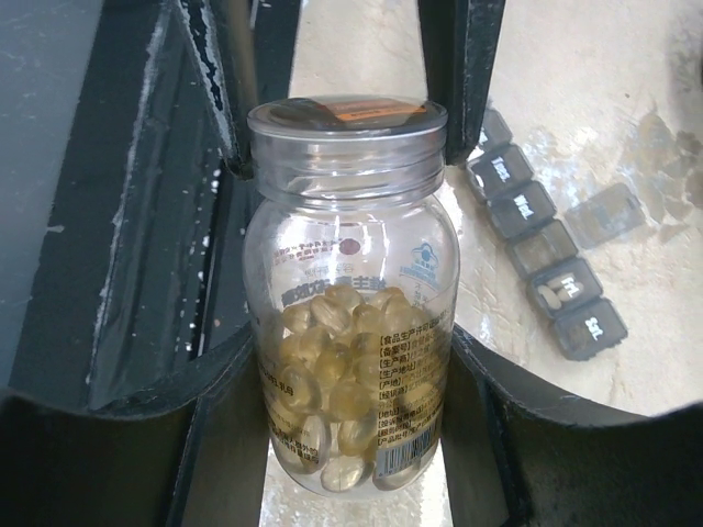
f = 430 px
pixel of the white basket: not found
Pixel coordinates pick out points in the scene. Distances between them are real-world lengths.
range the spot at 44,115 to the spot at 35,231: 8.7 cm
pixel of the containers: 544,236
